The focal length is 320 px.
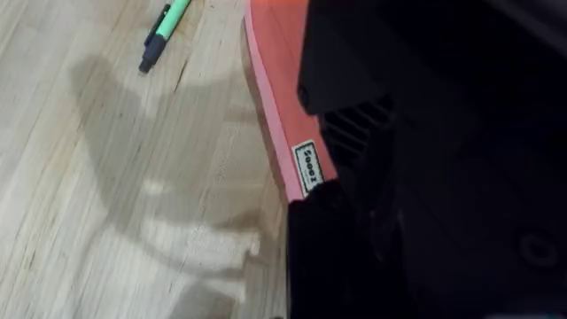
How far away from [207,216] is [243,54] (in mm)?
140

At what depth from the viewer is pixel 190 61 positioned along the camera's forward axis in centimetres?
27.2

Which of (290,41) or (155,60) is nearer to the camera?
(290,41)

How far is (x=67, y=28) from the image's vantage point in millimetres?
267

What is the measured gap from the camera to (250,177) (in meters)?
0.257

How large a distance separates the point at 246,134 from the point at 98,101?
4.72 inches

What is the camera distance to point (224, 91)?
0.270 m

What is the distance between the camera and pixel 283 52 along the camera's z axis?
0.212 m

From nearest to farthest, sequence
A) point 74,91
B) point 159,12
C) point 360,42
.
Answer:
point 360,42 < point 74,91 < point 159,12

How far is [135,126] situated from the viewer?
0.256 m

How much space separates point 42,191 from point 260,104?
176 mm

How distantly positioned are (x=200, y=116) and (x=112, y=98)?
2.80 inches

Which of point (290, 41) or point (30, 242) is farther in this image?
point (30, 242)

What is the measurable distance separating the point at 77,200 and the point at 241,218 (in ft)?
0.400

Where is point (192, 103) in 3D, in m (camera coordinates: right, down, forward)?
(-0.072, -0.049, 0.265)

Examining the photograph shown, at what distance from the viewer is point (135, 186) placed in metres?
0.246

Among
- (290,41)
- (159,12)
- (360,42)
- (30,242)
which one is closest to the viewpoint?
(360,42)

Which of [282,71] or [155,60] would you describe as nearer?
[282,71]

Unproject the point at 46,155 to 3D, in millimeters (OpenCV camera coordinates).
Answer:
(-177, -5, 244)

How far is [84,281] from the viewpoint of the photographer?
0.229 m

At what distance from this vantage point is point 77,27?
0.268m

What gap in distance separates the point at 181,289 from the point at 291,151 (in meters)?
0.129

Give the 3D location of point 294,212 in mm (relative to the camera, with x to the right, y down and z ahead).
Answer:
(7, 24, 156)
